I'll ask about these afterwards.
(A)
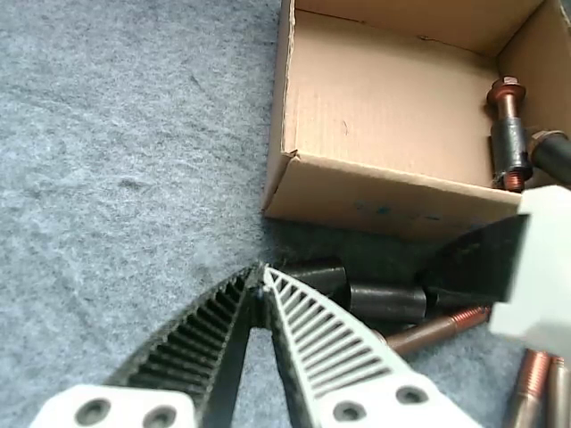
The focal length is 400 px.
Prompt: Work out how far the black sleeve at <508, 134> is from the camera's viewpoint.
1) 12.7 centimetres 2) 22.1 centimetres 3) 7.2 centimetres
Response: 2

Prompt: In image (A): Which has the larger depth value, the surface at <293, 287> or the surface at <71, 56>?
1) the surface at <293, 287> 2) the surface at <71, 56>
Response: 2

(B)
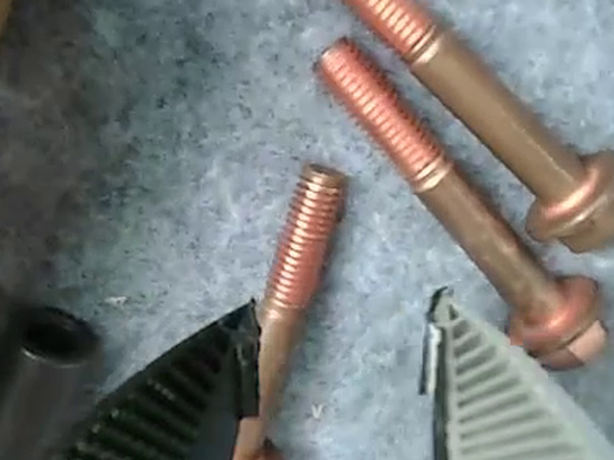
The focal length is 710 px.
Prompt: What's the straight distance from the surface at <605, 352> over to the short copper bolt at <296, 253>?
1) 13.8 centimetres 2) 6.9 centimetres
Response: 2

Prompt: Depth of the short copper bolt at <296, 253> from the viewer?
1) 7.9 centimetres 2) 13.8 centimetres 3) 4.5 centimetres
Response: 2

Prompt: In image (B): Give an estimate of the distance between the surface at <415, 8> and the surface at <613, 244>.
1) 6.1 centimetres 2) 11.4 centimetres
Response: 1

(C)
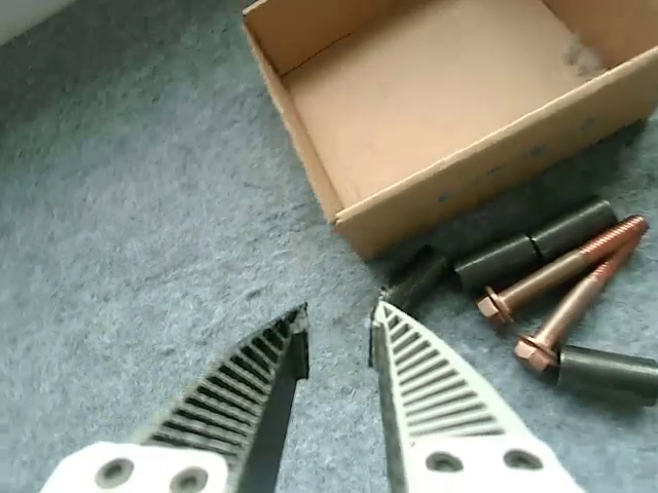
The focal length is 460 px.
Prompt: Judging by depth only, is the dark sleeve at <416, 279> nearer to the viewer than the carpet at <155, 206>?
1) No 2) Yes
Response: 2

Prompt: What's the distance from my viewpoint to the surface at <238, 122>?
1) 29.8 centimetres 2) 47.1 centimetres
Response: 1

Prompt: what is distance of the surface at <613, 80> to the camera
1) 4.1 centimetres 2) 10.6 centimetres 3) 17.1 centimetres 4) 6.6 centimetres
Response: 3

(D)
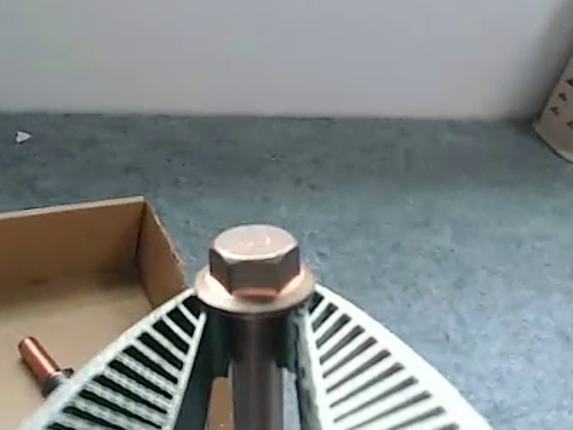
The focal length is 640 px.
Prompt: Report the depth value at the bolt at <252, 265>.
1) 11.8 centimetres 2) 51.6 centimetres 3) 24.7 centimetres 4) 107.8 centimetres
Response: 1

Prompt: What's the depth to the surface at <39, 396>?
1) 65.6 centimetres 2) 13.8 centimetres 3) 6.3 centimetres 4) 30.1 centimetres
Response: 4

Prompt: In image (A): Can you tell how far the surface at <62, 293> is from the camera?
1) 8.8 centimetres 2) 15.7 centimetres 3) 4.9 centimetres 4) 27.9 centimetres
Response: 2

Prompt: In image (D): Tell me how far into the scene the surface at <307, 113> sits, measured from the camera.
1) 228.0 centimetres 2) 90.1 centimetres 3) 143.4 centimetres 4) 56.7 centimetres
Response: 4

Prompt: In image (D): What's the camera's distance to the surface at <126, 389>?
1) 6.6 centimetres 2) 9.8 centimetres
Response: 2

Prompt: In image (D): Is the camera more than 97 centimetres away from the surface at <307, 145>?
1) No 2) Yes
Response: 1

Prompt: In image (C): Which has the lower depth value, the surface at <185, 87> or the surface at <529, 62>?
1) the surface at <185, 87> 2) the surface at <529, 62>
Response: 2

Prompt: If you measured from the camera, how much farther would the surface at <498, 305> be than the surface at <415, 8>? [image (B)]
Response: 2.7 centimetres

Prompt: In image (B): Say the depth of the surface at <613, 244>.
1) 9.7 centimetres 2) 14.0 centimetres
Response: 2

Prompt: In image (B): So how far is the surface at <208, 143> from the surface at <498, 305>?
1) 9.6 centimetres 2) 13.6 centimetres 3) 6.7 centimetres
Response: 3

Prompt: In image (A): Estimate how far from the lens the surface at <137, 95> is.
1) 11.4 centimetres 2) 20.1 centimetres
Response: 2

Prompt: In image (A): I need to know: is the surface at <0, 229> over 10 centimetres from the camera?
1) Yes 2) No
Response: 1

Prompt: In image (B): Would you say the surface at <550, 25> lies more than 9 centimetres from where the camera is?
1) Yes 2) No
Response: 1

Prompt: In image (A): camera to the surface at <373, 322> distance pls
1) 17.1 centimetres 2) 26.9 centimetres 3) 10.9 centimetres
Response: 1

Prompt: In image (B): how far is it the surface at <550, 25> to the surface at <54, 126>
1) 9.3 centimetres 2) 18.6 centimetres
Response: 1

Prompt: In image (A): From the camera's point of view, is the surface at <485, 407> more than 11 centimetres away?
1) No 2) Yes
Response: 2

